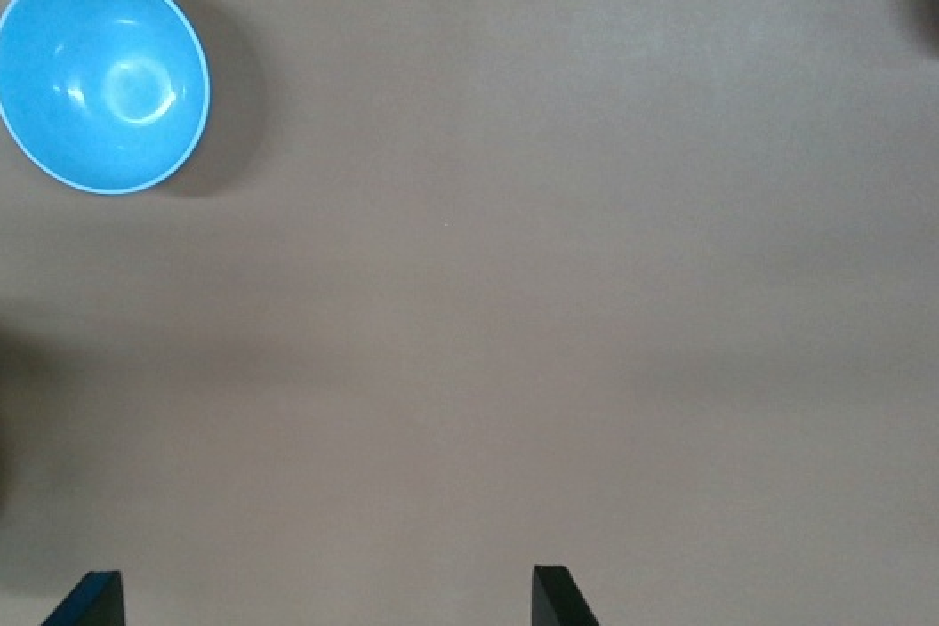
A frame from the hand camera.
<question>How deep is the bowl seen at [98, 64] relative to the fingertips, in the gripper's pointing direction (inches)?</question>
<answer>Something like 12.3 in.</answer>
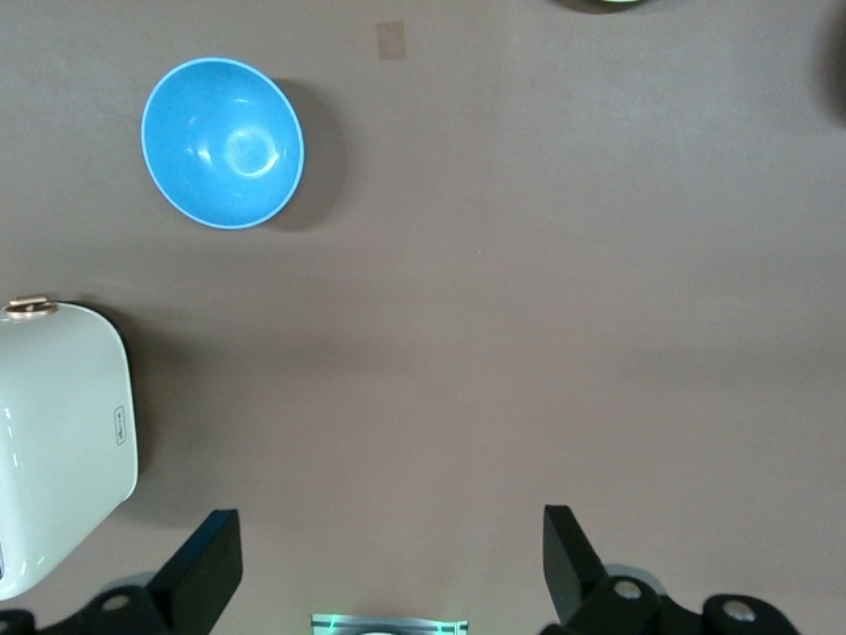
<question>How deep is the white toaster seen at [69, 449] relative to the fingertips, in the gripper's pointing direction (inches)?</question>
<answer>Something like 10.5 in.</answer>
